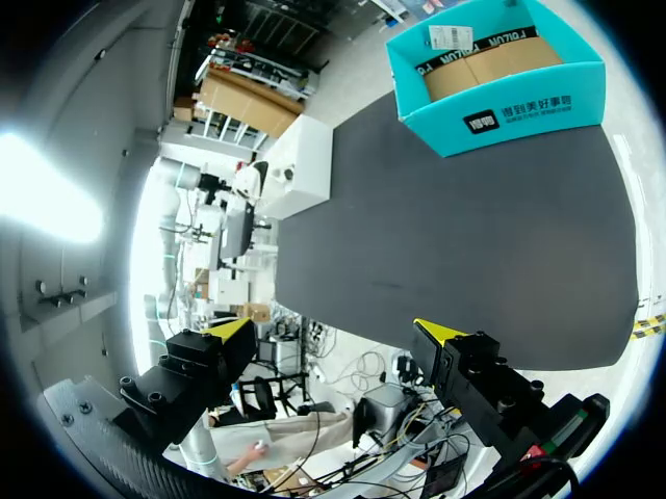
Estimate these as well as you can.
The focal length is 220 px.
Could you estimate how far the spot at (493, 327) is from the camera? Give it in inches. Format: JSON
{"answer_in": 11}
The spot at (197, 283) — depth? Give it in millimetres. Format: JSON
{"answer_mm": 3678}
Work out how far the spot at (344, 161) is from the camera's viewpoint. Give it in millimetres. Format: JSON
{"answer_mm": 684}
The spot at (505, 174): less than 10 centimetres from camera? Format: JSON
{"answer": false}
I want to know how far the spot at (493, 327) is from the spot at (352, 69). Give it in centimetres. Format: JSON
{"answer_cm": 308}
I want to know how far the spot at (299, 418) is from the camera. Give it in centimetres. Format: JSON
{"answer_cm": 105}
